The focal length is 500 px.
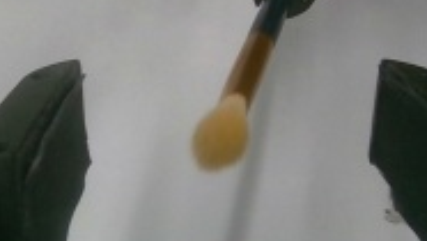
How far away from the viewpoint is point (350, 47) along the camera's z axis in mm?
265

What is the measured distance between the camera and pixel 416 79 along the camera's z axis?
0.09 m

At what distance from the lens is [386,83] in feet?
0.31

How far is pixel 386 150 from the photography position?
0.320ft

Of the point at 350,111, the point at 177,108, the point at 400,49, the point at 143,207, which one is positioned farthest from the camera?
the point at 400,49

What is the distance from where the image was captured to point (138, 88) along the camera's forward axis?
22.4cm

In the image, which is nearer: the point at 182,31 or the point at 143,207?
the point at 143,207

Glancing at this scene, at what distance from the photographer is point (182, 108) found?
0.23 meters

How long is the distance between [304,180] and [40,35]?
13.6 centimetres

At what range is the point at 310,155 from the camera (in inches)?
9.17

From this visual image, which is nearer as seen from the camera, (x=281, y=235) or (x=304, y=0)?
(x=304, y=0)

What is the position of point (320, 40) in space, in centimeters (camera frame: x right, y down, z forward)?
(5.5, -4.2, 26.1)

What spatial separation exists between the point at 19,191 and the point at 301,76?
197mm

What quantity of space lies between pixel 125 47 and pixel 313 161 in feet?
0.33

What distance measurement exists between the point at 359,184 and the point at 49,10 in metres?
0.16

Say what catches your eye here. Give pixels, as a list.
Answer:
- brush [244,76]

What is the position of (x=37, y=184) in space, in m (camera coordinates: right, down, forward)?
(-0.026, 0.009, 0.073)

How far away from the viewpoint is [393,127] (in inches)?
3.71
